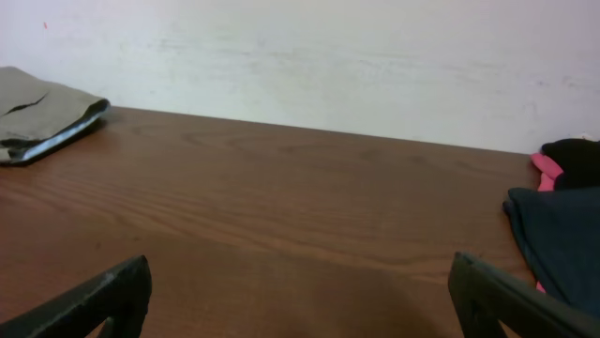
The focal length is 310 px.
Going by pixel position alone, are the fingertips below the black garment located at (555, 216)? Yes.
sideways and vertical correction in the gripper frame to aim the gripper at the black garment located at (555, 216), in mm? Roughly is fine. Right: 319 mm / down: 139 mm.
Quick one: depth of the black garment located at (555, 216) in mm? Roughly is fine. 374 mm.
